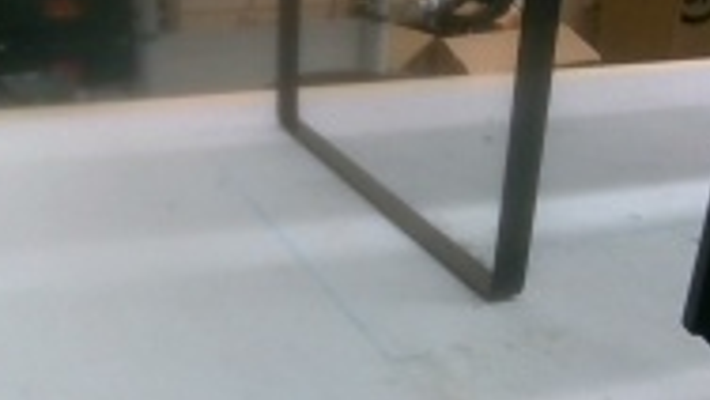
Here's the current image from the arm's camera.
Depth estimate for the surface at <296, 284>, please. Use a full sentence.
From the lens, the surface at <296, 284> is about 28.4 cm away.
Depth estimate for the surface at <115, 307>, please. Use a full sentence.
From the lens, the surface at <115, 307> is about 26.0 cm away.
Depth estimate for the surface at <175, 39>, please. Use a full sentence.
From the lens, the surface at <175, 39> is about 178.1 cm away.
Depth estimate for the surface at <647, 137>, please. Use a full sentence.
From the lens, the surface at <647, 137> is about 45.6 cm away.
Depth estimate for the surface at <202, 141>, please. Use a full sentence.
From the lens, the surface at <202, 141> is about 40.6 cm away.
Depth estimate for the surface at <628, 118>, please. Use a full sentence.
From the lens, the surface at <628, 118> is about 48.2 cm away.
